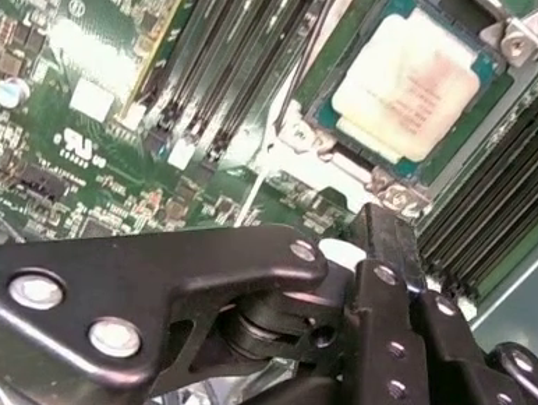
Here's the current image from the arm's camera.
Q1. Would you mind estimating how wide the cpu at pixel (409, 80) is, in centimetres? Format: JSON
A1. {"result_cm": 4.3}

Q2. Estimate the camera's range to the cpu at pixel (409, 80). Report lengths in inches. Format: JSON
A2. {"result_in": 7.7}

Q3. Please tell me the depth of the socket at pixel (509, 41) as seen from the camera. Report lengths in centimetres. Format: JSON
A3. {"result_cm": 19.2}

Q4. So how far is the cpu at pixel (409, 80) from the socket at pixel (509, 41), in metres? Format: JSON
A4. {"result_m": 0.037}

